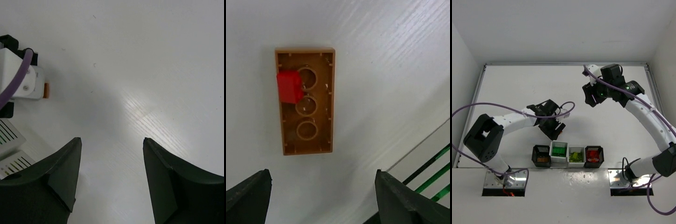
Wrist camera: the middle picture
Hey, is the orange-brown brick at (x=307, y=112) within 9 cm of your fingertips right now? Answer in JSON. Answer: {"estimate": true}
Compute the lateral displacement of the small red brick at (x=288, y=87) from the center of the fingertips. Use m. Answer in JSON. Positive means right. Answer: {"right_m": -0.017}
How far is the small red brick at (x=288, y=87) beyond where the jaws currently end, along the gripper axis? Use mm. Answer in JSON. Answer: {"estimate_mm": 29}
